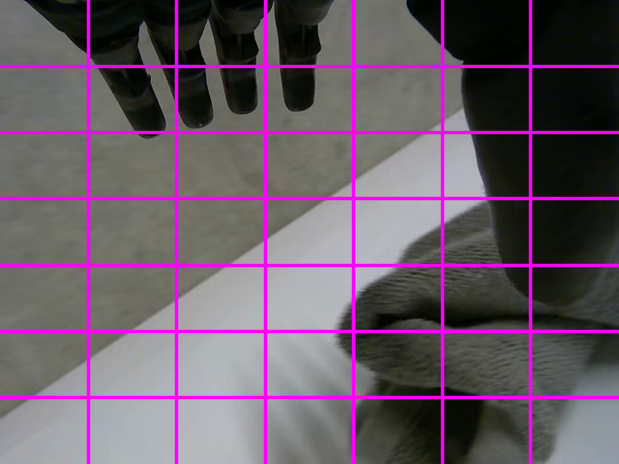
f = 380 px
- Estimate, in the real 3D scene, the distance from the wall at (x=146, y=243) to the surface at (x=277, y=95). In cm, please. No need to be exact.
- approx. 35 cm
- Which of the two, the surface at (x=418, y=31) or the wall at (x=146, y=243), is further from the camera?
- the surface at (x=418, y=31)
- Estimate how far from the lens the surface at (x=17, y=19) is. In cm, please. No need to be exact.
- approx. 52 cm
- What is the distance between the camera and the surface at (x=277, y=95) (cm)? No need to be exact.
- approx. 69 cm
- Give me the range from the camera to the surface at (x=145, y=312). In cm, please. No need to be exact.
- approx. 65 cm
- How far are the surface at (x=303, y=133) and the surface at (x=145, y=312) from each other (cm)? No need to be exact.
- approx. 43 cm
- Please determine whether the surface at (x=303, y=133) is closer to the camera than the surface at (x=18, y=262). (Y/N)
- N
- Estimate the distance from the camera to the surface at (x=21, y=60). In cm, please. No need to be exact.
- approx. 53 cm
